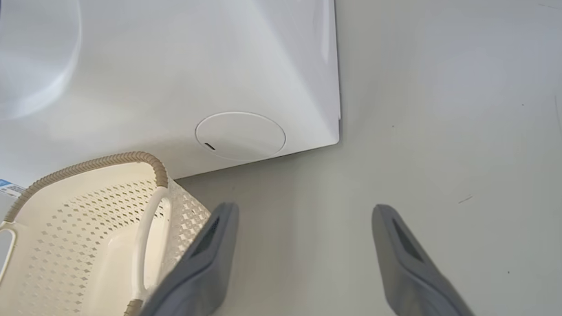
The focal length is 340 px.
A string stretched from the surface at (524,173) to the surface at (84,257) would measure 563 millimeters.
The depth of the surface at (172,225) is 343 millimeters.
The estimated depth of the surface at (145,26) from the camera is 256 millimeters.
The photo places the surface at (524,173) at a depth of 305 millimeters.
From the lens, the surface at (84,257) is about 501 millimeters away.
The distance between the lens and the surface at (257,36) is 261 millimeters.
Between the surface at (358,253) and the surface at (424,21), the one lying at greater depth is the surface at (424,21).
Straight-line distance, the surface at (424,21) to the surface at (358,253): 310 millimeters.
